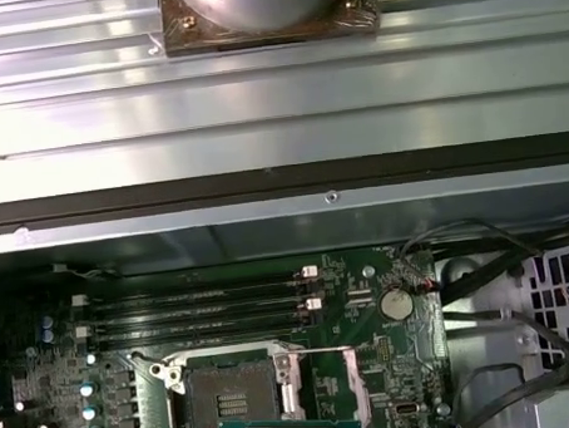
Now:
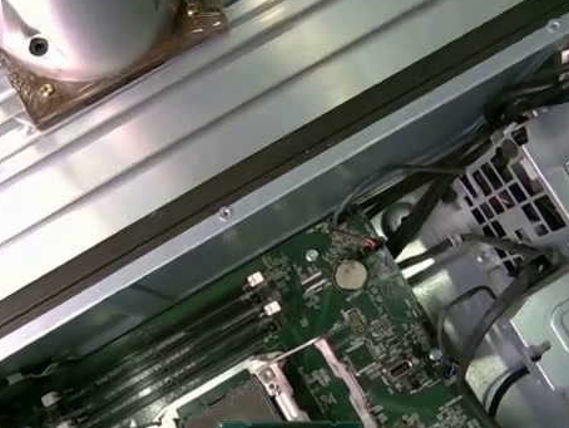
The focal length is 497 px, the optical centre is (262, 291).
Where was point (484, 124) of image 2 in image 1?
out of view
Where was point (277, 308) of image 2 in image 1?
[319, 305]
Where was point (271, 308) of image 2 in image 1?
[313, 303]
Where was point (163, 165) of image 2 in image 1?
[263, 133]
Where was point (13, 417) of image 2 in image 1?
[39, 302]
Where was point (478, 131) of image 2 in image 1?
[568, 222]
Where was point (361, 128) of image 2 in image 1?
[486, 172]
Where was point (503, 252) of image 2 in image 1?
[545, 343]
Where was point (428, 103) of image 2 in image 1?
[556, 174]
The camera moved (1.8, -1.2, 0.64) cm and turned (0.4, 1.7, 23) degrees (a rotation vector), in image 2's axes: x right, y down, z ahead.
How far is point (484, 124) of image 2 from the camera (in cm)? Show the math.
Match in image 1: out of view, so can't triangulate
Estimated depth ≈ 31.3 cm
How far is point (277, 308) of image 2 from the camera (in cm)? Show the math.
Match in image 1: (319, 305)
Lens distortion: small
Corrected for the turn = (319, 305) rotated by (-0.4, -1.7, -23) degrees = (306, 288)
Shift in x = 306 - 277 = 29 px
Pixels from centre = 306 - 262 = 44 px
Depth = (focal length · move right - pixels from centre · move ahead) / shift = (497 · 1.8 - 44 · 0.64) / 29 = (894.6 - 28.16) / 29 = 866.44 / 29 = 29.9 cm
